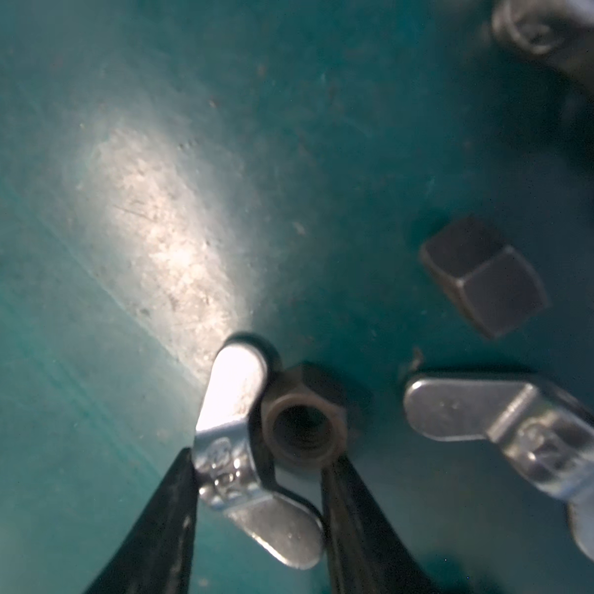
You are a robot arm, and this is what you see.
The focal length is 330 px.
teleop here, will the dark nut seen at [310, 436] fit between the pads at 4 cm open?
yes
